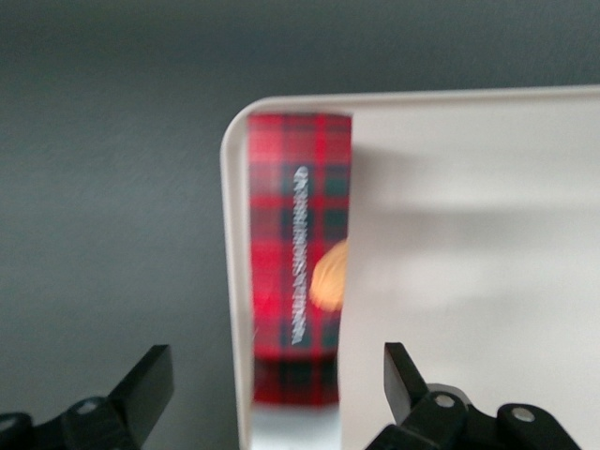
Which is closer to where the photo was taken from, the point at (570, 35) or the point at (299, 176)?
Looks like the point at (299, 176).

Less than 12 centimetres from the camera: is that where the point at (146, 165) is? Answer yes or no.
No

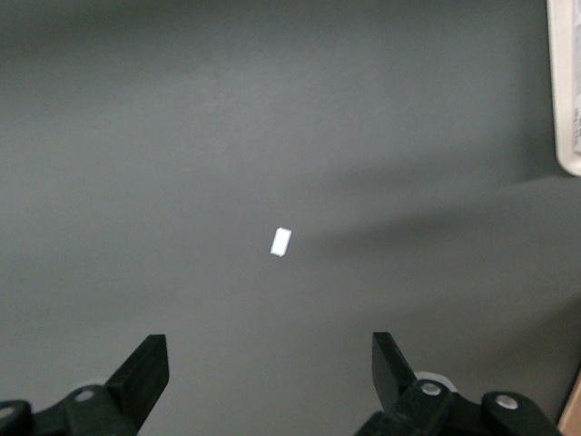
Which is closer to where the photo was taken from, the point at (231, 329) or the point at (93, 113)?
Looks like the point at (93, 113).

Less than 60 centimetres from the camera: is that where the point at (282, 22) is? Answer yes or no.
Yes

